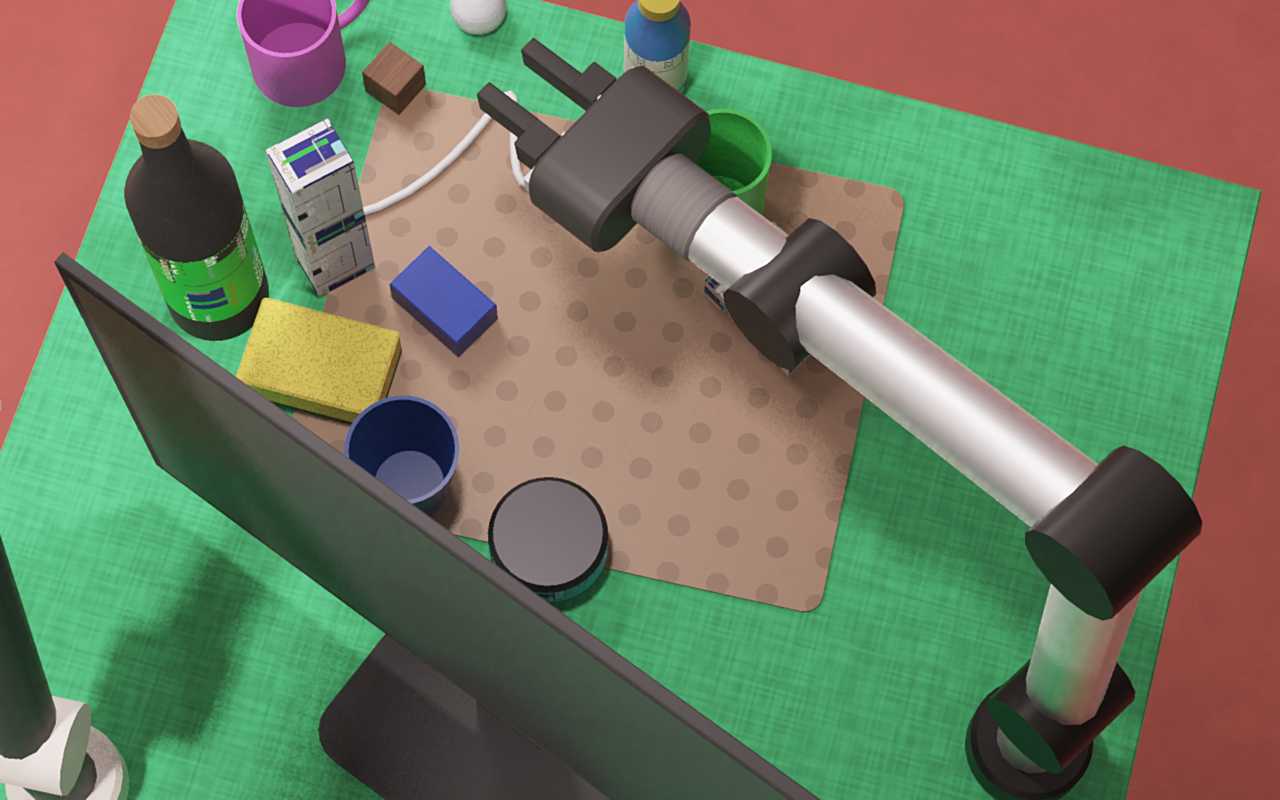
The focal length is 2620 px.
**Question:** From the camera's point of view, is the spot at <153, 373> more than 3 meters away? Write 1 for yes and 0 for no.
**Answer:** 0

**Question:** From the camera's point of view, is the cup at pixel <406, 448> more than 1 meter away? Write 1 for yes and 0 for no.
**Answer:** 1

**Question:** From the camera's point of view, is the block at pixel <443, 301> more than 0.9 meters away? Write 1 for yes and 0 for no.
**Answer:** 1

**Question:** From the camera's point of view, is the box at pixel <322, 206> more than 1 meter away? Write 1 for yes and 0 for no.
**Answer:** 1

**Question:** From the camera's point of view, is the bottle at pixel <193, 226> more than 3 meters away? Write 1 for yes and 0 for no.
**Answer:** 0

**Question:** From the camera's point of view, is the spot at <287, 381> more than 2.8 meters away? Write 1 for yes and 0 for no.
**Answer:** 0

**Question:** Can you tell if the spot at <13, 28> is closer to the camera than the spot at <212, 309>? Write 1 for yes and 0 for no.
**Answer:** 0

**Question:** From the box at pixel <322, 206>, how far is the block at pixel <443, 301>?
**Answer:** 0.14 meters

